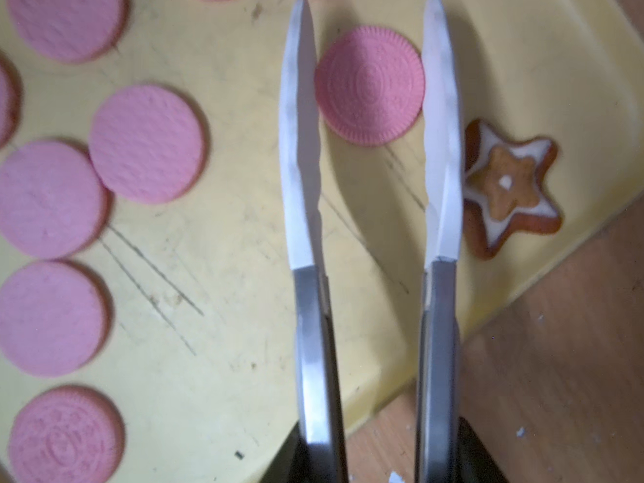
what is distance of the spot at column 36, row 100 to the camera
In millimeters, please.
~149 millimeters

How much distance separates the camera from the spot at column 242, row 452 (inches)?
~5.5 inches

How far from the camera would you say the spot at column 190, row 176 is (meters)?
~0.139 meters

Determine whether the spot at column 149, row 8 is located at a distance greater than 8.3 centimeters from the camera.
yes

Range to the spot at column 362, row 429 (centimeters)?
~13.5 centimeters

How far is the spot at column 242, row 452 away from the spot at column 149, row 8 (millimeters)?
~170 millimeters

